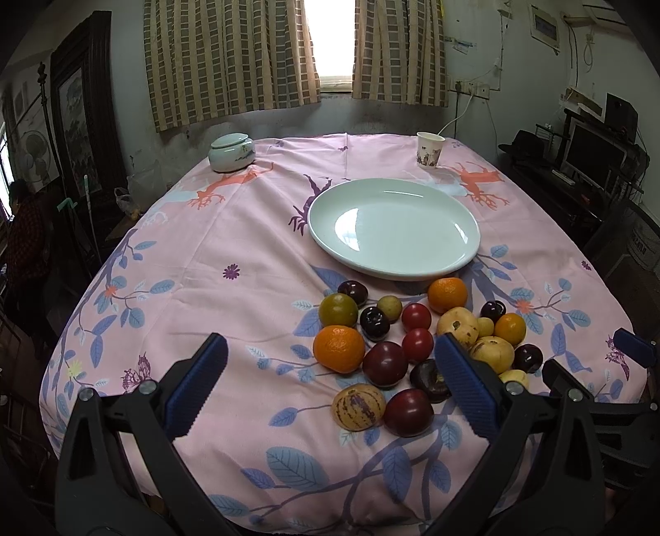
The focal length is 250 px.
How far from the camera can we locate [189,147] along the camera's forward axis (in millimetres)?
1194

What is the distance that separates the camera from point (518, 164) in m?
1.024

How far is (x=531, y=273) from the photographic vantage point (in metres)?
0.292

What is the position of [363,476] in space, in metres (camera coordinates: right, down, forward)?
(0.025, 0.157, 0.135)

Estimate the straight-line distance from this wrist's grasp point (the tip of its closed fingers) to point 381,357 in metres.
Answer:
0.091

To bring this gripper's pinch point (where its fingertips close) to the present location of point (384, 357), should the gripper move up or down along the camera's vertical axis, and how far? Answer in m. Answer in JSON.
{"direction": "down", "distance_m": 0.044}

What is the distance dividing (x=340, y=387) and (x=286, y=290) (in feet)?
0.449

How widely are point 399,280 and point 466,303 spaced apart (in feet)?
0.292

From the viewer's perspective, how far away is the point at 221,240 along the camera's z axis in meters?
0.381

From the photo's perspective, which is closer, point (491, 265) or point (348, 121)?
point (491, 265)

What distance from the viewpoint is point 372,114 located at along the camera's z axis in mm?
1122

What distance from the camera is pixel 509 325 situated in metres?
0.207

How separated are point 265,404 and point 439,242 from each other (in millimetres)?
310

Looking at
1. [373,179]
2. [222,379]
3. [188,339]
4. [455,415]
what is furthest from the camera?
[373,179]

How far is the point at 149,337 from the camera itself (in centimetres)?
24.0

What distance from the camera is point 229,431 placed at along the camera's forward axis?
16.7 cm

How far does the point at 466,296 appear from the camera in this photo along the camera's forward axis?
24.3cm

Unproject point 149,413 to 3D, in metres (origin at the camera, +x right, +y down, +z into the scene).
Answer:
(-0.053, 0.045, 0.051)

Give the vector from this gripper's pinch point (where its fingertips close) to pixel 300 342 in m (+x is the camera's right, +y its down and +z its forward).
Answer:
(-0.029, 0.045, 0.113)

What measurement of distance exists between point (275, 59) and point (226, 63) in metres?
0.246

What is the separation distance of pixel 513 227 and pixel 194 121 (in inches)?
55.20

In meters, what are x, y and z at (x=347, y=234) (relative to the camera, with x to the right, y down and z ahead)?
(0.025, -0.040, 0.369)

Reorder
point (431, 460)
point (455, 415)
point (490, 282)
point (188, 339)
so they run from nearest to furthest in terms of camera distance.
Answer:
point (431, 460)
point (455, 415)
point (188, 339)
point (490, 282)

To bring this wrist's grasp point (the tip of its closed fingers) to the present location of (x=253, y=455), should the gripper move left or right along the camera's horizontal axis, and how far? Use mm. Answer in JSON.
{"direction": "left", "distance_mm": 60}

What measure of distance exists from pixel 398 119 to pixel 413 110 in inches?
3.75

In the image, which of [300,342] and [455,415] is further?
[300,342]
